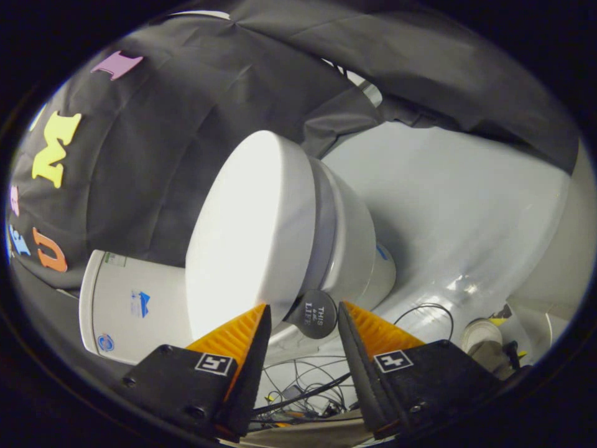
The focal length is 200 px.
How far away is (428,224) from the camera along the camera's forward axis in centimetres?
49.3

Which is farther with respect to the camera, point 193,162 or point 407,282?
point 193,162

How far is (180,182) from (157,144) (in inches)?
9.93

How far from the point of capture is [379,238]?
0.61 meters

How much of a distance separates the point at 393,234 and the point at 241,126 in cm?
79.9

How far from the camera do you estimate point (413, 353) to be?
60 mm

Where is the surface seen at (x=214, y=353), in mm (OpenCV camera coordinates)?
(-43, 74, 73)

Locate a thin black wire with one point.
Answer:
(451, 318)

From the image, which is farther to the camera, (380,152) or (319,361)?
(380,152)

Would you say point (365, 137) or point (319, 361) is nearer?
point (319, 361)

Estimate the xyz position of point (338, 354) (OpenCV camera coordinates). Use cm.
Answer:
(13.3, 51.4, 53.3)

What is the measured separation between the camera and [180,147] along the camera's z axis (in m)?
0.71

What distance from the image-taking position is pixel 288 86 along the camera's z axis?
0.64 metres

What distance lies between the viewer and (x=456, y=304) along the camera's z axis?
1.139 ft

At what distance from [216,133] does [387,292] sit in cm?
96.3

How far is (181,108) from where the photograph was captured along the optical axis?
582mm

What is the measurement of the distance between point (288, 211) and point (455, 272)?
500 mm

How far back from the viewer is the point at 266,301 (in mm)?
148
